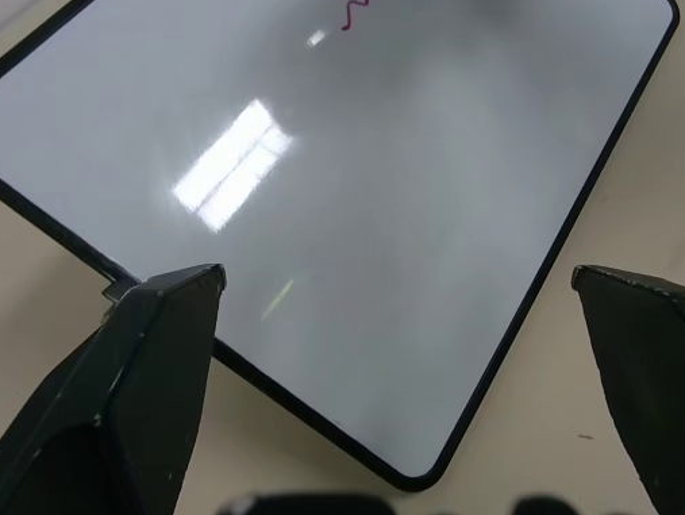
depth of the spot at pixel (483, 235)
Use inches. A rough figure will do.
About 8 inches.
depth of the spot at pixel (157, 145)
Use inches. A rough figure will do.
About 7 inches.
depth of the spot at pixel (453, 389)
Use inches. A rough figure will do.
About 8 inches.
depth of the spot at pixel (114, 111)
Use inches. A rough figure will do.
About 7 inches.
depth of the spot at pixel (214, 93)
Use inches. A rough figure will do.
About 7 inches.
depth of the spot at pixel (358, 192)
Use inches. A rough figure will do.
About 8 inches.
